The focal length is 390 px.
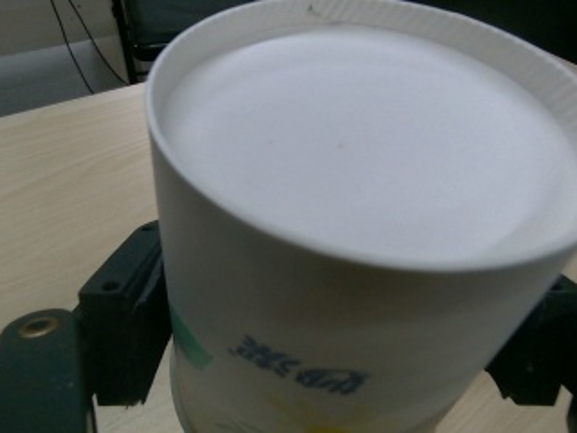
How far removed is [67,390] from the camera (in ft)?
0.168

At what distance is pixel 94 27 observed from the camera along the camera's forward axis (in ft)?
3.929

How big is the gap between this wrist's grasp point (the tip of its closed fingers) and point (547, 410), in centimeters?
19.1

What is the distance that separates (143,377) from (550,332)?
7.4cm

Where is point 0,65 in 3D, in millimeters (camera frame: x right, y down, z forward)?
(-862, -452, 1117)

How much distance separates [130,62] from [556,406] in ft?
3.633

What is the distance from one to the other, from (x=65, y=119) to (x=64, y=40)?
107.5 cm

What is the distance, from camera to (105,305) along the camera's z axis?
0.066 m

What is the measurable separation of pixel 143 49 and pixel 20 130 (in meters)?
0.727

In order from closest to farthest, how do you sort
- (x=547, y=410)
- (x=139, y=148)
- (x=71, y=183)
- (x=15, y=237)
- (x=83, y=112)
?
1. (x=547, y=410)
2. (x=15, y=237)
3. (x=71, y=183)
4. (x=139, y=148)
5. (x=83, y=112)

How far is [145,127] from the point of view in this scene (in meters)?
0.339

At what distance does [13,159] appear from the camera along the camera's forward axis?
11.67 inches

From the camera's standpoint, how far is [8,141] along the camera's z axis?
309 mm

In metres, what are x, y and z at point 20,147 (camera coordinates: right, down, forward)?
(-0.219, -0.057, 0.307)

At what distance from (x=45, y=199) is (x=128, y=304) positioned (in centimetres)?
25.4

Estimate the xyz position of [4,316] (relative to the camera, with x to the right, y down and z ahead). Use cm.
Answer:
(-16.2, 5.7, 21.3)

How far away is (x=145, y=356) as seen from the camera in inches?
2.84

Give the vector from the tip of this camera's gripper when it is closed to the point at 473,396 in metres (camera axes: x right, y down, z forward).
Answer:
(0.093, 0.089, 0.099)

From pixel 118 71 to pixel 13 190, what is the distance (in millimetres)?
1205

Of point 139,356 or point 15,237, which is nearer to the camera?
point 139,356

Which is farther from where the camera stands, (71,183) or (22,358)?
(71,183)

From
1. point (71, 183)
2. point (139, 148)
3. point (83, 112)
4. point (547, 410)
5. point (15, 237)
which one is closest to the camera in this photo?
point (547, 410)

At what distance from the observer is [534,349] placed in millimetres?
72

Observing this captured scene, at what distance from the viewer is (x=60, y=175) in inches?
11.41

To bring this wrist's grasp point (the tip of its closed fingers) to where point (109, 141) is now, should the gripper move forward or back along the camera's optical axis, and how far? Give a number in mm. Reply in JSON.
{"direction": "forward", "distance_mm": 208}

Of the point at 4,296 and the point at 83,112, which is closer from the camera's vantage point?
the point at 4,296

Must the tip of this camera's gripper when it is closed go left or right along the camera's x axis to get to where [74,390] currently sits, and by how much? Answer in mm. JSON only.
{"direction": "left", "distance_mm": 34}
